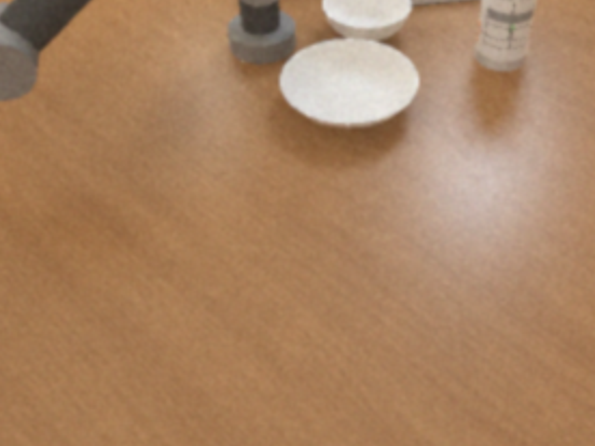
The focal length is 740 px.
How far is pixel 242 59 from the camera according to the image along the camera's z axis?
949 mm

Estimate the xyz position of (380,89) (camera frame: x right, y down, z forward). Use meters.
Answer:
(0.103, -0.165, 0.898)

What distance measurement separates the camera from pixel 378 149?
832 mm

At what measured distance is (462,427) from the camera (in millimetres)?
613

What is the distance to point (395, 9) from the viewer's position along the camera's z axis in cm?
99.1

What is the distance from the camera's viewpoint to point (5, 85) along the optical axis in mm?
727

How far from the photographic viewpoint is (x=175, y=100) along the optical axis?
2.981ft

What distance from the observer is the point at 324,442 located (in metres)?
0.613

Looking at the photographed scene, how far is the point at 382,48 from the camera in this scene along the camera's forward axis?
0.908 metres

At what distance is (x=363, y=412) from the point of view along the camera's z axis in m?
0.627
